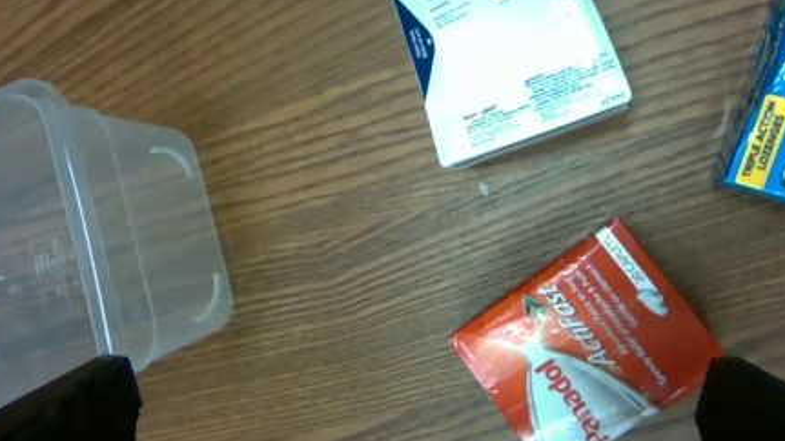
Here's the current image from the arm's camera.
Operator: From the camera, how far is the container located at (24, 210)?
Robot: About 36.0 cm.
Operator: How far back from the lens is the red packet located at (591, 348)?
Robot: About 23.4 cm.
Operator: Is the red packet located at (591, 348)'s width under 4.5 cm? Reply YES or NO.
Robot: NO.
